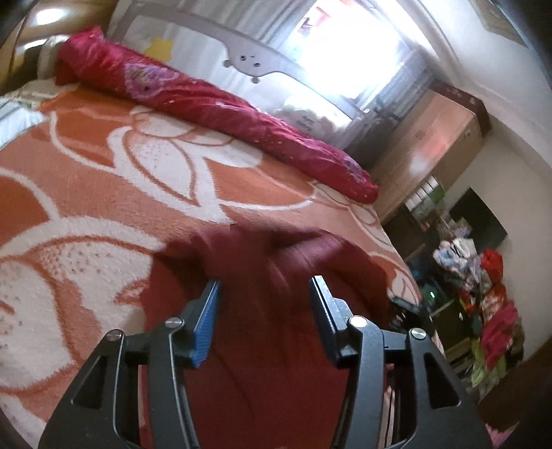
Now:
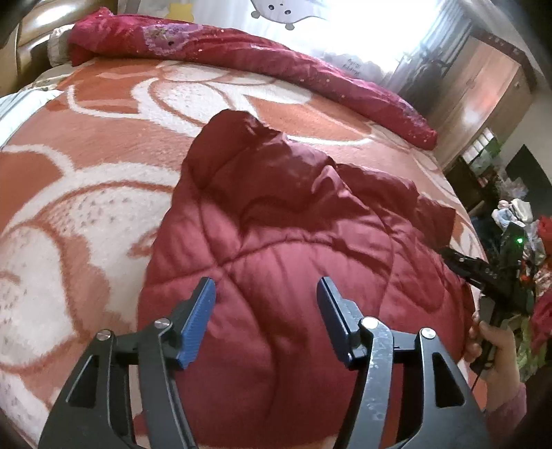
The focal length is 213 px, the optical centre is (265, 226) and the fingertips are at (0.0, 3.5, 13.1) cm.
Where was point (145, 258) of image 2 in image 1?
[127, 306]
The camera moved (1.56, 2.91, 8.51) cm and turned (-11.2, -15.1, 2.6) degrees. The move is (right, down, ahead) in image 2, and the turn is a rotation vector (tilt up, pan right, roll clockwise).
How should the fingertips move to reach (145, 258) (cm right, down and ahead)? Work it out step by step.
Match in image 1: (127, 306)
Lens distortion: too large to triangulate
Depth by eye ≈ 19.8 cm
Right of the camera ≈ -12.7 cm
Down from the camera ≈ 3.4 cm
Offset = (right, down, depth) - fingertips = (-12.7, 3.4, 19.8) - (0.0, 3.5, 13.1) = (-12.7, -0.1, 6.7) cm
Between the fingers? no
